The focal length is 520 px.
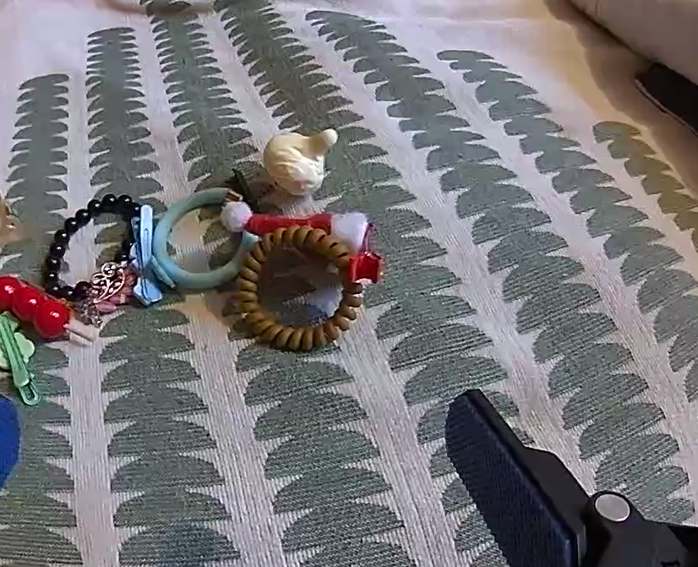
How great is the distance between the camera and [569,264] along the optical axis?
24.8 cm

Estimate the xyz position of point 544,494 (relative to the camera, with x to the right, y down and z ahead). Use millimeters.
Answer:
(35, 36, 80)

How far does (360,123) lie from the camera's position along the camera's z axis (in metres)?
0.294

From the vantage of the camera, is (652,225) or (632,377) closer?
(632,377)

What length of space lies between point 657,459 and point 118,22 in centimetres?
53.8

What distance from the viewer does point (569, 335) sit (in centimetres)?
23.1

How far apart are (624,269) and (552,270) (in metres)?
0.042

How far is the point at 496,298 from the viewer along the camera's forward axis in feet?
0.790

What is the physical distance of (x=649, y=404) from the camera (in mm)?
207

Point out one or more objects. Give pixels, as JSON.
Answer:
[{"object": "coil tie", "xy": [297, 291]}]

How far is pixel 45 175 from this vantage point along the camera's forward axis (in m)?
0.302

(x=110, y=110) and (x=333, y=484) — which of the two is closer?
(x=333, y=484)

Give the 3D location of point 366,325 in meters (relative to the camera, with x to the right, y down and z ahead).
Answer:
(0.008, 0.019, 0.235)

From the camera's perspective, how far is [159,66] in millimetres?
373

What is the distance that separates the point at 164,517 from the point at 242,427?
5.0 cm

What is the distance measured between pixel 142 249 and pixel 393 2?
0.305 meters

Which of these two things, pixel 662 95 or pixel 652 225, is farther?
pixel 662 95

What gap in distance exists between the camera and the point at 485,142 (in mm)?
292
